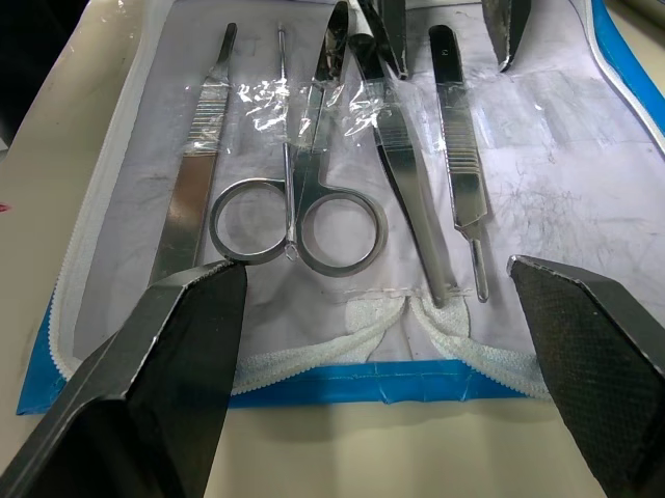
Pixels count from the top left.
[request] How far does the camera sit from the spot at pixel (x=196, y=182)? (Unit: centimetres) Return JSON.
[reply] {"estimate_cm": 12.4}
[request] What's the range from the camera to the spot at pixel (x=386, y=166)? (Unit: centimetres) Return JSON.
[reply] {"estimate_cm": 12.5}
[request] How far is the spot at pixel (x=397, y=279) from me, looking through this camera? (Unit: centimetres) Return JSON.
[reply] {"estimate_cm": 10.6}
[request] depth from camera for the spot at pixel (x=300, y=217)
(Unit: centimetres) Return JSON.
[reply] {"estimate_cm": 11.6}
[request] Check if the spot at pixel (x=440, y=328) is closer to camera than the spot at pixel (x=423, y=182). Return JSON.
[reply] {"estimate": true}
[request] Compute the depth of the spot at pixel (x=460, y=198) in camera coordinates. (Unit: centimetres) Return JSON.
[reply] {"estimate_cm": 11.9}
